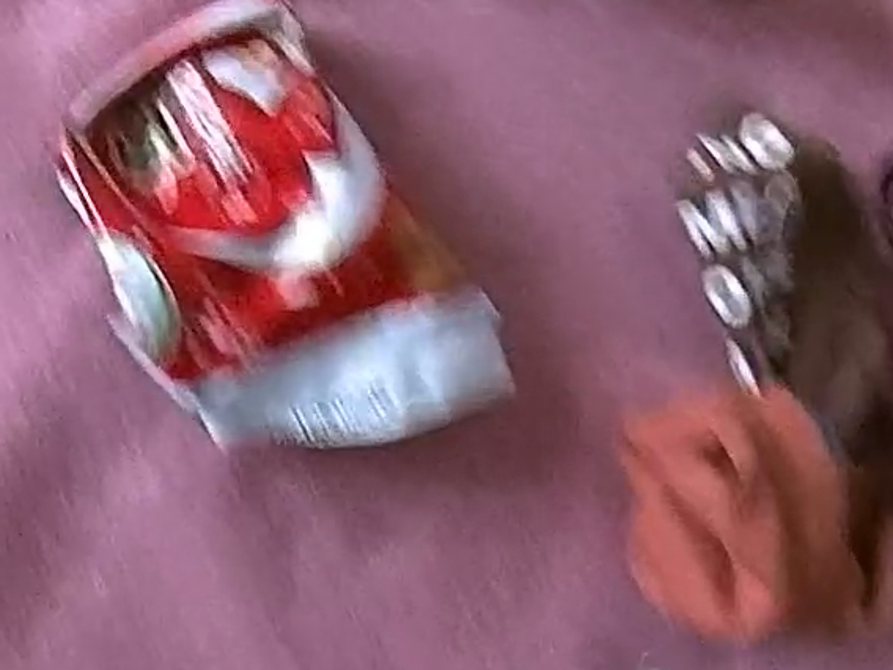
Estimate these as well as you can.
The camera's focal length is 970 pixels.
Sliding the crumpled red-and-silver foil snack wrapper seen at (277,244) straight sideways out of the frame, which way is the longer trip, left or right?
Right
Suppose you trimmed away the right half of the picture. Would most of the crumpled red-and-silver foil snack wrapper seen at (277,244) remain?
Yes
